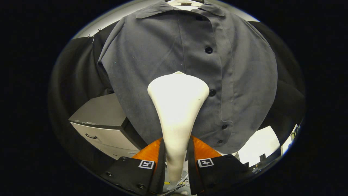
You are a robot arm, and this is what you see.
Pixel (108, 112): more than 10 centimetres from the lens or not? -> Yes.
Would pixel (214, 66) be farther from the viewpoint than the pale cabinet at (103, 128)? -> No.
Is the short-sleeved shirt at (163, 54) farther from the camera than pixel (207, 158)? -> Yes.
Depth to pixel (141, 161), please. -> Pixel (141, 161) sits about 6.1 centimetres away.
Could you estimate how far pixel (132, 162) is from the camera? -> That's 5.5 centimetres.
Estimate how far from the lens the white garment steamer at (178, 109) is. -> That's 12.6 centimetres.
